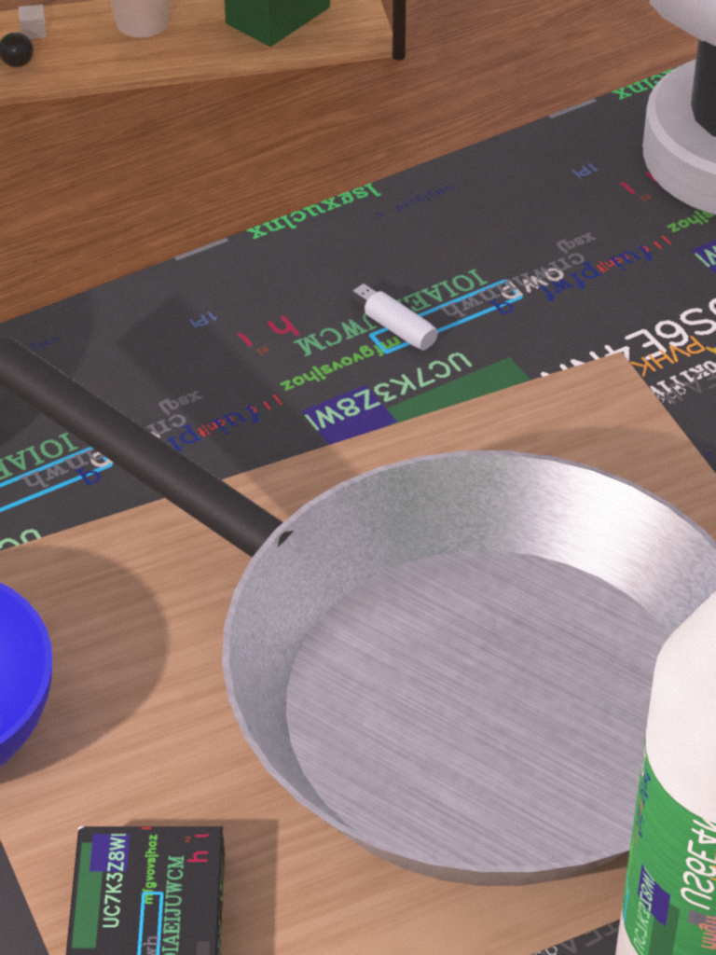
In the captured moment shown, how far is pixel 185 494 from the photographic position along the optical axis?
1111 millimetres

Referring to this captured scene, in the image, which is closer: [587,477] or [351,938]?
[351,938]

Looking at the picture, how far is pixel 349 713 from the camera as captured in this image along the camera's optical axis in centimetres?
107.8

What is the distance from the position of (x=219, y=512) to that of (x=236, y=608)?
0.189 ft

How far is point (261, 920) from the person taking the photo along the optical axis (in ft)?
3.301

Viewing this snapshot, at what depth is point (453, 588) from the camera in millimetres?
1130

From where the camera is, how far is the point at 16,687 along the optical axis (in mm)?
1077

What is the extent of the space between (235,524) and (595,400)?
0.731 ft

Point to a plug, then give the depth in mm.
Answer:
(396, 317), 1250 mm

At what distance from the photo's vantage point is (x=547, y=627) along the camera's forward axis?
3.651 ft

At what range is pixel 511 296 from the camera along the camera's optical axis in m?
1.280

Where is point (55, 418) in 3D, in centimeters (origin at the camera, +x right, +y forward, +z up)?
(-14.3, 113.4, 2.8)

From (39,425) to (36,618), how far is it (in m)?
0.177

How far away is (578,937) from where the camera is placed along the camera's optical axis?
1.001m

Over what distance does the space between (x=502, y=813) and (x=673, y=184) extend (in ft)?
1.429

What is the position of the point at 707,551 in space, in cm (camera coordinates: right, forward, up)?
(15.9, 109.5, -3.4)

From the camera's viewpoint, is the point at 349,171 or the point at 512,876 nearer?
the point at 512,876

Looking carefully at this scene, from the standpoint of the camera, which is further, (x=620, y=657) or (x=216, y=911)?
(x=620, y=657)
